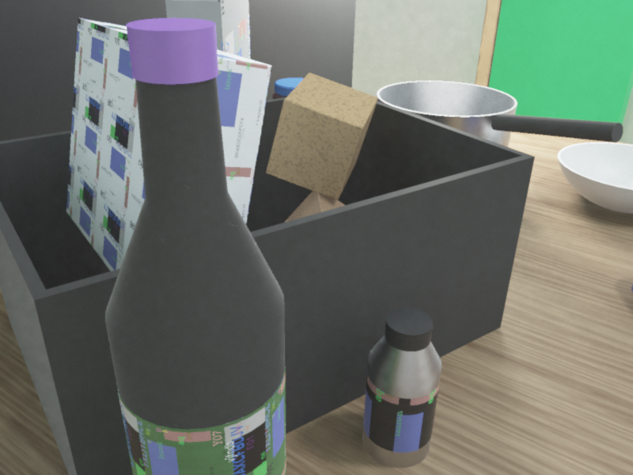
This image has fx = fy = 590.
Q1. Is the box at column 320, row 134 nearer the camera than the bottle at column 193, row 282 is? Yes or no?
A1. no

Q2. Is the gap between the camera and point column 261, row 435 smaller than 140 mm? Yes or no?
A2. no

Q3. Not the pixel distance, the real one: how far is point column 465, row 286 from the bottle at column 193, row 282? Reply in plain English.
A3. They're about 324 mm apart.

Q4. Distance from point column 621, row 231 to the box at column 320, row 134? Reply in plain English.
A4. About 454 mm, straight-line.

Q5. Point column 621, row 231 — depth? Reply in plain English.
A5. It's roughly 740 mm from the lens.

